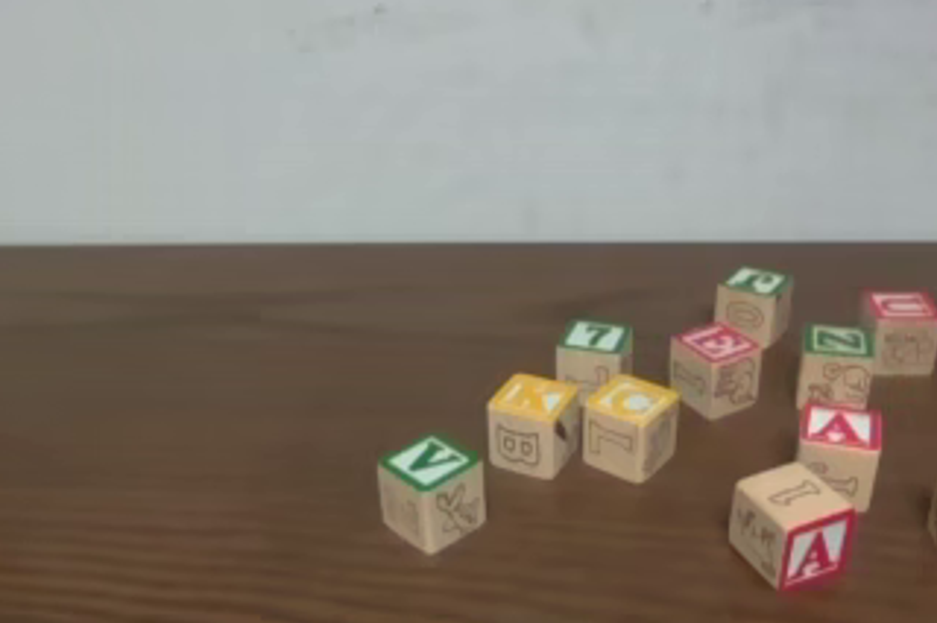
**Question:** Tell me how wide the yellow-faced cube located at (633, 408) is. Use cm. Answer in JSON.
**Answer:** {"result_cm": 4.0}

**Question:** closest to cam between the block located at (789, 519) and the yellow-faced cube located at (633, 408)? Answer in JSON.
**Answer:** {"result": "block"}

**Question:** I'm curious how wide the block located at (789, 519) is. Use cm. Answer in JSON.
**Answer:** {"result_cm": 4.9}

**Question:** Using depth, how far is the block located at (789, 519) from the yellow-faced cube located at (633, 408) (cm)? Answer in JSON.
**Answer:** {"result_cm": 8.4}

